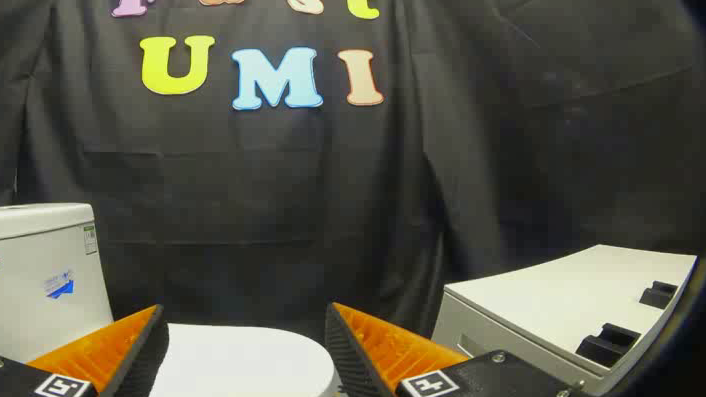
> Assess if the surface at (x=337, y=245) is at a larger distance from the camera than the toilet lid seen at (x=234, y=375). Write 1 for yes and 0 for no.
1
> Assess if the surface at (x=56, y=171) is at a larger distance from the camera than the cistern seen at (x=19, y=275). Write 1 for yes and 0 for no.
1
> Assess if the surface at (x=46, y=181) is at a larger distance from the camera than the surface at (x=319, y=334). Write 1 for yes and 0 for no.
0
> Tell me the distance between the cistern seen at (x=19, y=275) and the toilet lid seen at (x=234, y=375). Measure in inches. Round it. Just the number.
14
